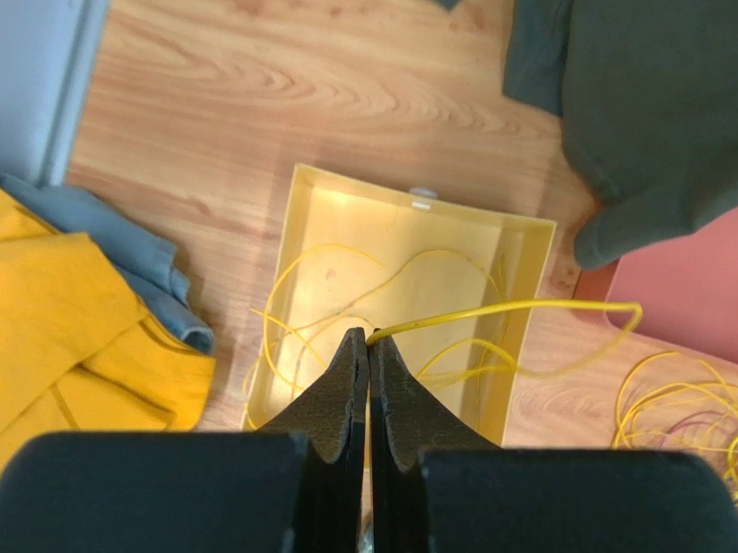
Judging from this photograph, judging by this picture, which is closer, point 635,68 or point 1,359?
point 635,68

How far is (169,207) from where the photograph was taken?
400 millimetres

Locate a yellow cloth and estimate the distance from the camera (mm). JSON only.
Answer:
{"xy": [12, 335], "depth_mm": 328}

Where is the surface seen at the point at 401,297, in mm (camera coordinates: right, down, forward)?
(26, 17, 402)

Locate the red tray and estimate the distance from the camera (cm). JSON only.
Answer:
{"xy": [728, 288], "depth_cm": 40.5}

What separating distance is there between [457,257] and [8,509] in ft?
1.265

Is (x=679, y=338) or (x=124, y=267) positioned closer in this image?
(x=124, y=267)

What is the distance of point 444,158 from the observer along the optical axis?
40.3 centimetres

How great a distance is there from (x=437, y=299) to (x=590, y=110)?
17.7cm

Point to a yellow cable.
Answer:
(519, 305)

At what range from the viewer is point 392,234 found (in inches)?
15.80

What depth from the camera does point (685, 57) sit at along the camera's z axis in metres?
0.264

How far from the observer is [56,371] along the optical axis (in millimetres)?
326

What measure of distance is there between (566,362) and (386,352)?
0.328 metres

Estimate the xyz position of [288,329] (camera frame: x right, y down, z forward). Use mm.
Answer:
(-64, 43, 397)

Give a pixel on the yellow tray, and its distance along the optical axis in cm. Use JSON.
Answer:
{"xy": [417, 206], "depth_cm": 37.2}

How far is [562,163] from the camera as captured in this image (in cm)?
40.5

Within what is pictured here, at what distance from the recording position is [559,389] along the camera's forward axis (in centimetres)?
40.5

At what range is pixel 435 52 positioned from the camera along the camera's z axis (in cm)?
40.3

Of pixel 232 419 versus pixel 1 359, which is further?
pixel 232 419

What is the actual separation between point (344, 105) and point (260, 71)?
73mm
